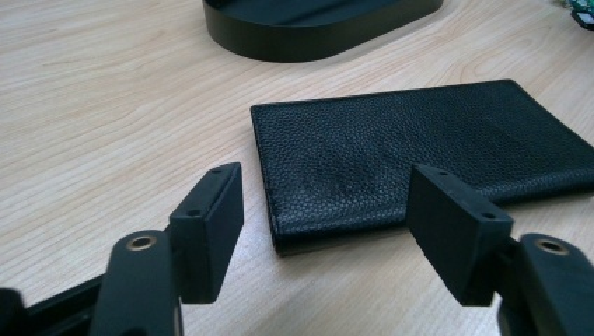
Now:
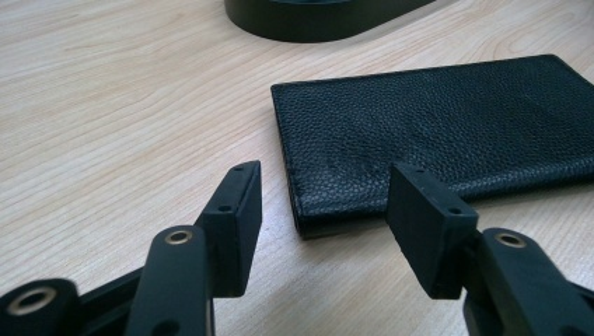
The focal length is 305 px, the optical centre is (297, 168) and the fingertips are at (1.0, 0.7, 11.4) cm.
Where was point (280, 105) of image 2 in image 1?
[259, 126]
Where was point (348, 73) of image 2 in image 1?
[325, 93]
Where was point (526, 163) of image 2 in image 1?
[485, 182]
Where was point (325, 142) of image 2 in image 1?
[302, 162]
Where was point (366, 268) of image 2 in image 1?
[340, 283]
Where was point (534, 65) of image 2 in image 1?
[494, 89]
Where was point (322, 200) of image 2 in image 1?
[298, 220]
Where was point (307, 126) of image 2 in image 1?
[284, 147]
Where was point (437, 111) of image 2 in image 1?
[407, 132]
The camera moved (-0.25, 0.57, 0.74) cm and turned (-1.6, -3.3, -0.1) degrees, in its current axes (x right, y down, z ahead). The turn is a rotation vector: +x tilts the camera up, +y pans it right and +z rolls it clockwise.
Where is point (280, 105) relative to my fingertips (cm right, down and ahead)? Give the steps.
In image 1: (259, 126)
Lens distortion: small
With the camera's turn undone = (259, 126) rotated by (1.6, 3.3, 0.1) degrees = (277, 117)
Shift in y = 117 - 105 = 12 px
Pixels from centre = 117 - 168 = -51 px
Depth = (focal length * move down - pixels from centre * move ahead) / shift = (305 * 0.57 - (-51) * 0.74) / 12 = (173.85 - (-37.74)) / 12 = 211.59 / 12 = 17.6 cm
Right of the camera = (x - centre x) * depth / focal length = (280 - 297) * 17.6 / 305 = -1.0 cm
Down from the camera = (y - centre y) * depth / focal length = (105 - 168) * 17.6 / 305 = -3.6 cm
From the fingertips = (right, down, depth) - fingertips = (-1.0, -3.6, 17.6) - (1.0, 0.7, 11.4) = (-2.0, -4.3, 6.2) cm
Between the fingers? no
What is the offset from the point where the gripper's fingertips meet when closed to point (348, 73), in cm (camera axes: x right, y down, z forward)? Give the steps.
In image 1: (325, 93)
Lens distortion: small, but the shift is too small to rely on once the turn is undone
Depth ~ 21.8 cm
Right of the camera = (x - centre x) * depth / focal length = (348 - 297) * 21.8 / 305 = 3.6 cm
Down from the camera = (y - centre y) * depth / focal length = (73 - 168) * 21.8 / 305 = -6.8 cm
From the fingertips = (right, down, depth) - fingertips = (3.6, -6.8, 21.8) - (1.0, 0.7, 11.4) = (2.6, -7.5, 10.4) cm
Between the fingers? no
